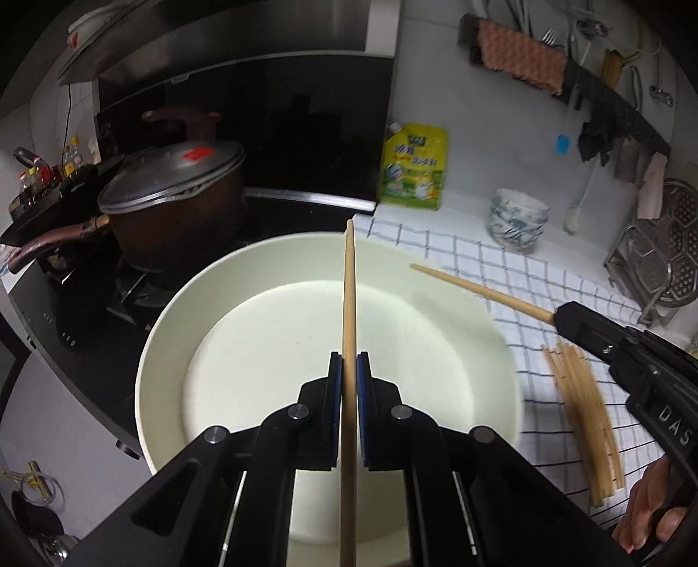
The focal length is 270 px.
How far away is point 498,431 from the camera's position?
0.519ft

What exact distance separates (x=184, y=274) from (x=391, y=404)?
26.7 cm

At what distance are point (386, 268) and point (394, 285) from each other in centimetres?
2.1

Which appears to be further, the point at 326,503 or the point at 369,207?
the point at 369,207

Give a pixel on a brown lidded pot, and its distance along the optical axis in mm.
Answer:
(175, 205), 201 mm

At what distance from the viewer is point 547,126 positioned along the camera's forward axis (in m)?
0.35

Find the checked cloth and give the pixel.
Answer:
(545, 284)

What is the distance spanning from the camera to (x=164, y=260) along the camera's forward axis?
0.23 m

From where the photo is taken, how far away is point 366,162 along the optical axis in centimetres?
44.4

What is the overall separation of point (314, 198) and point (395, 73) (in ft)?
1.00

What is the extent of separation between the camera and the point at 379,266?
0.28 metres

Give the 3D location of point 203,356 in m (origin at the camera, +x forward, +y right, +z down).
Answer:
(0.221, -0.137, 0.060)

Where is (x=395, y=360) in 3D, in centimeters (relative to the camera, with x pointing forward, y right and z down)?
(24.1, 4.4, 6.3)

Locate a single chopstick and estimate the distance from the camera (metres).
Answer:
(349, 284), 0.158 metres

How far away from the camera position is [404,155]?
46.9 cm

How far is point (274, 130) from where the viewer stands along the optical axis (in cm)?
42.6

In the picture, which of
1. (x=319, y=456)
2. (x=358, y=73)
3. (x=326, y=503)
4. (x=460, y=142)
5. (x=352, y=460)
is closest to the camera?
(x=319, y=456)

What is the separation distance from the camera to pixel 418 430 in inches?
2.72

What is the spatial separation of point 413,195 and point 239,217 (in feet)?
1.15

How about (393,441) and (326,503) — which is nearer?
(393,441)
